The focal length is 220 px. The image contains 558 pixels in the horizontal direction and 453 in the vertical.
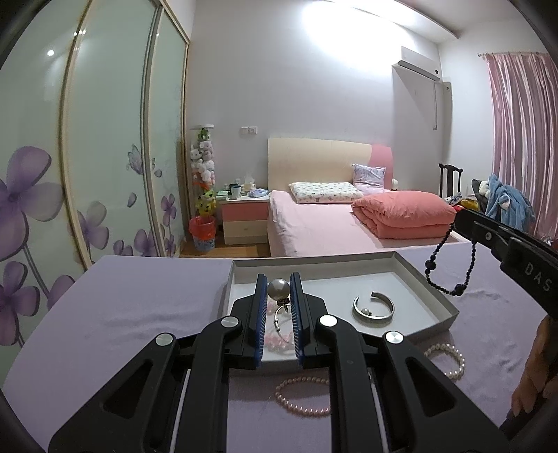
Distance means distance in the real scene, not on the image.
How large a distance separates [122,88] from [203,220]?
142.8 centimetres

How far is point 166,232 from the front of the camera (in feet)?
5.26

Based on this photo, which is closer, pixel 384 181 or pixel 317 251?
pixel 317 251

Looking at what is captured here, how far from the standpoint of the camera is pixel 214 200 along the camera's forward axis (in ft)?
6.83

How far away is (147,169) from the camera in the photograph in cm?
125.6

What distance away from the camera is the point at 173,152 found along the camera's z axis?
1732 millimetres

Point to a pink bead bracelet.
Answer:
[279, 337]

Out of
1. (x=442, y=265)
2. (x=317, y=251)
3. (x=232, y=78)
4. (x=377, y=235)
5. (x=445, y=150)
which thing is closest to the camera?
(x=442, y=265)

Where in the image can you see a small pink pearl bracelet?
[301,395]

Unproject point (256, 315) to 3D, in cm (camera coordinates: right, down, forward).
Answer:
(-0.9, 3.6, 8.1)

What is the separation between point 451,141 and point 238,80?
9.841 feet

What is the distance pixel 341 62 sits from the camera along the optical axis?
1857 millimetres

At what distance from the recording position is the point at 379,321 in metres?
0.26

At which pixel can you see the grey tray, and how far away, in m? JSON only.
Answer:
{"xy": [434, 296], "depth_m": 0.272}

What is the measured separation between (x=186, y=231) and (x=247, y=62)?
1927mm

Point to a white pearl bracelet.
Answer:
(450, 360)

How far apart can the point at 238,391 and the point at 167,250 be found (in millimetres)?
1694

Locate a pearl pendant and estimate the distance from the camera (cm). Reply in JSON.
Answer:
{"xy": [279, 289], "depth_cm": 11.9}

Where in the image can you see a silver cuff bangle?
(373,307)

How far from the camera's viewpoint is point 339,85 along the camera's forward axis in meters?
1.96

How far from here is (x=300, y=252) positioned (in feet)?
3.60

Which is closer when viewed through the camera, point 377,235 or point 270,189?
point 377,235

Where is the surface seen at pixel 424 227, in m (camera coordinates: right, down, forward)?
(0.974, 0.005, 1.197)
